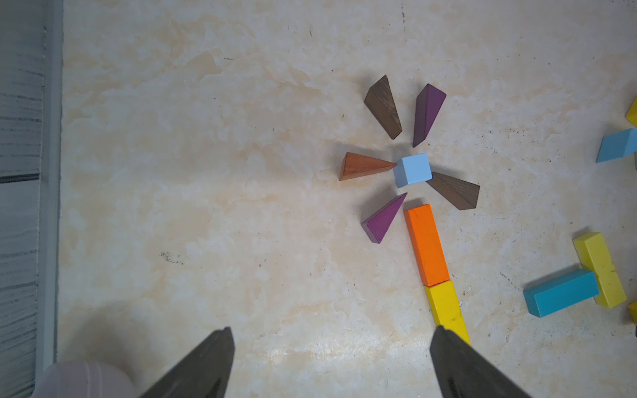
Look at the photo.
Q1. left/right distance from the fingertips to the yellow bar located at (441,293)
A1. 5.3 in to the right

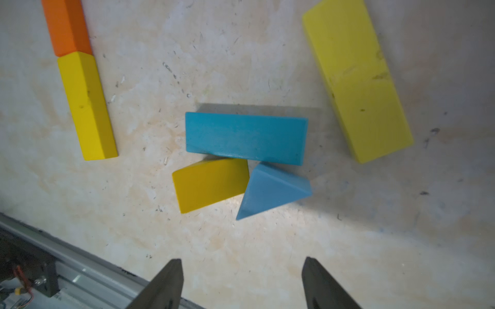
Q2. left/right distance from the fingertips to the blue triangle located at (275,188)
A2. 0.8 in to the right

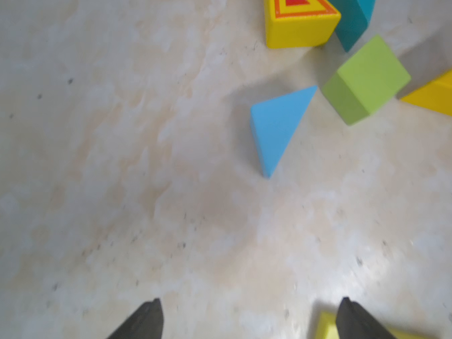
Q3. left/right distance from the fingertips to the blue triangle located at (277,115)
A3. 0.7 in to the right

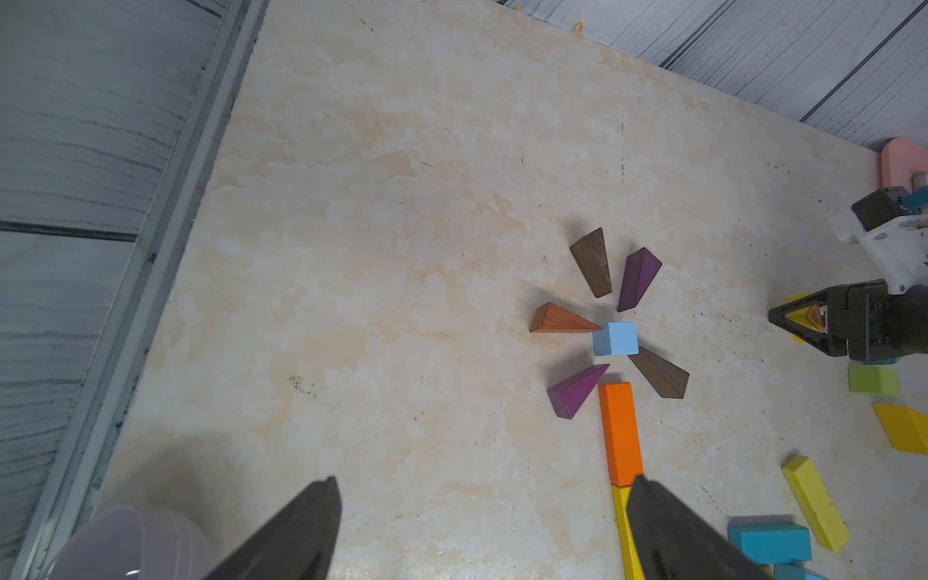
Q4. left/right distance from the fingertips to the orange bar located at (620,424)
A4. 5.5 in to the right

